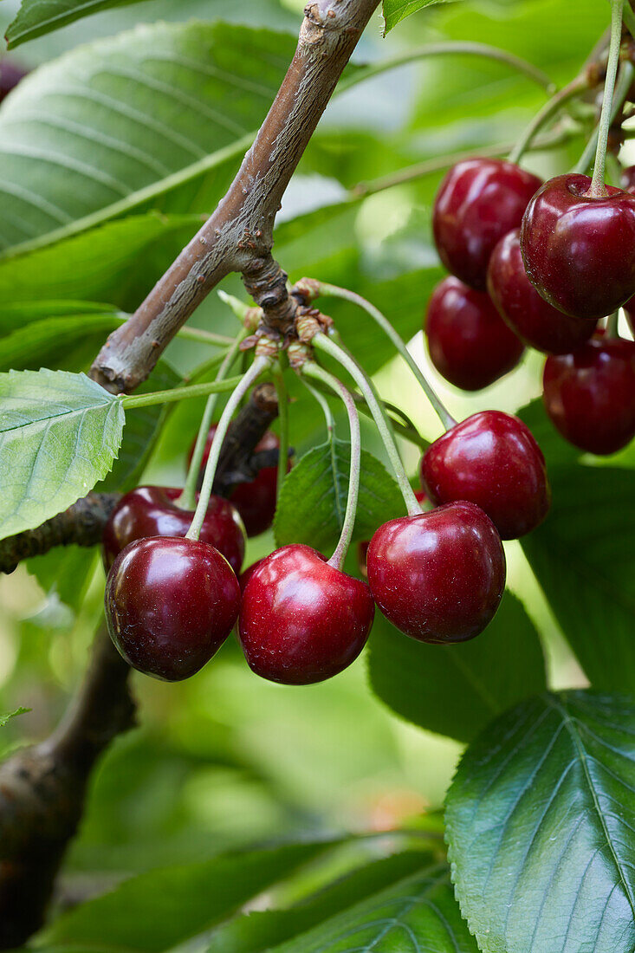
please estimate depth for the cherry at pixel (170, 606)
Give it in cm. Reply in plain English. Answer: Around 24.5 cm.
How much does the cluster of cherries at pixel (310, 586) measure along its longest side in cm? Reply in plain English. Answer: Roughly 8.0 cm at its longest.
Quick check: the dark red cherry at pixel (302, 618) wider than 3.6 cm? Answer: no
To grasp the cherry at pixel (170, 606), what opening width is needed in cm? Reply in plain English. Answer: Around 2.5 cm across.
